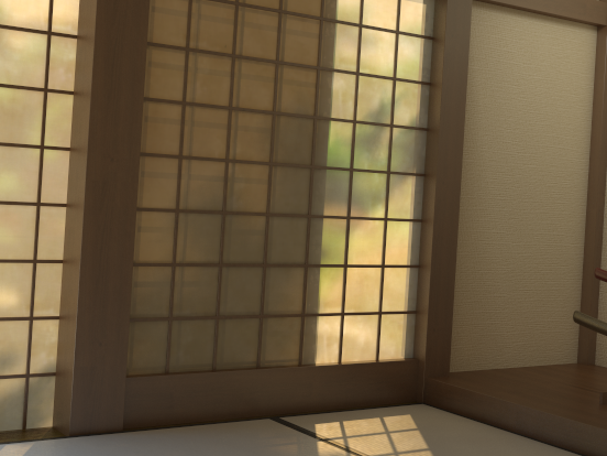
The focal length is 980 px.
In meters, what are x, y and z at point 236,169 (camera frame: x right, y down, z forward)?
(-0.32, -0.28, 4.67)

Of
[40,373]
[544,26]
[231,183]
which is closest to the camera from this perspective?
[40,373]

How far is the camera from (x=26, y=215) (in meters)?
4.17

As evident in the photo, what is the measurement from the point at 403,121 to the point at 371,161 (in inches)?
12.0

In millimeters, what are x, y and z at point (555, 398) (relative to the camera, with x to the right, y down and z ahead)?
(1271, 855, 5099)

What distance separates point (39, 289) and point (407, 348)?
2122 mm

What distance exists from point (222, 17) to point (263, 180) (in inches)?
32.0

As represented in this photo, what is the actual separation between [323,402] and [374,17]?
79.1 inches

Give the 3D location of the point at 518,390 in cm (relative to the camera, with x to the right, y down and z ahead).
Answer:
(111, 84, 523)

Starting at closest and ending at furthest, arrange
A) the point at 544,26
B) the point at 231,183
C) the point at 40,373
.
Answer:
1. the point at 40,373
2. the point at 231,183
3. the point at 544,26

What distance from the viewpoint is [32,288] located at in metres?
4.21

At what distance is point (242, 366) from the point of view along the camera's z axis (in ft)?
15.7

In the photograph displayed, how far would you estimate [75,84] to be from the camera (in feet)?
13.9

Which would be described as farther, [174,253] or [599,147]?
[599,147]

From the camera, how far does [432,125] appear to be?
5.36 m

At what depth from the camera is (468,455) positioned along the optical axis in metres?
4.36

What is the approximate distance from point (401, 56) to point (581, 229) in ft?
5.82

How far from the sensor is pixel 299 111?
4.87 m

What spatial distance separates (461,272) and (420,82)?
3.62 ft

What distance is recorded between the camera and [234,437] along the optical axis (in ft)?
14.2

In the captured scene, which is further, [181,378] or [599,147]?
[599,147]

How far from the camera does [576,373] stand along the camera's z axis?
5.85 metres

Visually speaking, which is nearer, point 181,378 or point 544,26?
point 181,378
